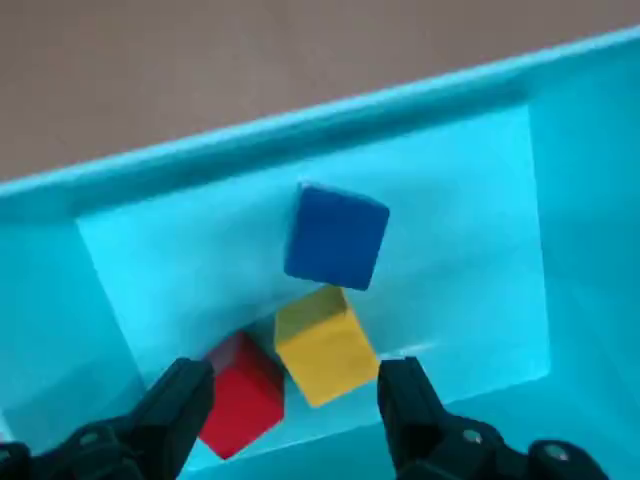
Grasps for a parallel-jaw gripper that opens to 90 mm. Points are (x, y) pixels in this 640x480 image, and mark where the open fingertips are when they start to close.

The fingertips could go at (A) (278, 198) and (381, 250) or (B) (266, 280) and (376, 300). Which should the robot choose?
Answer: A

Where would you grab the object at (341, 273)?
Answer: [[273, 217], [385, 241]]

